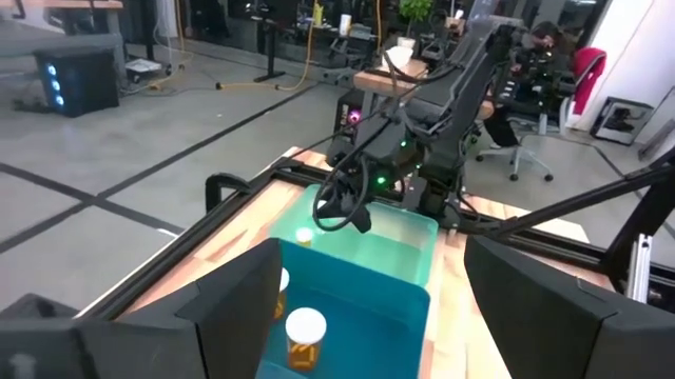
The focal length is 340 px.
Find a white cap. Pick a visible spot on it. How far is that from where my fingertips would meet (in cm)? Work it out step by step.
Where the fingertips would meet: pixel (372, 252), depth ≈ 11.0 cm
White cap: pixel (306, 321), depth ≈ 40.0 cm
Forward = object depth - fingertip depth = 40.0 - 11.0 = 29.0 cm
Right of the fingertips ≈ -5.1 cm
Down from the fingertips ≈ 13.2 cm
Distance = sqrt(forward^2 + right^2 + down^2) = sqrt(29.0^2 + (-5.1)^2 + 13.2^2) = 32.3 cm
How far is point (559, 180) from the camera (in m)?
3.462
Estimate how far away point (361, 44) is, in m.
4.416
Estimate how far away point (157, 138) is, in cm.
295.0
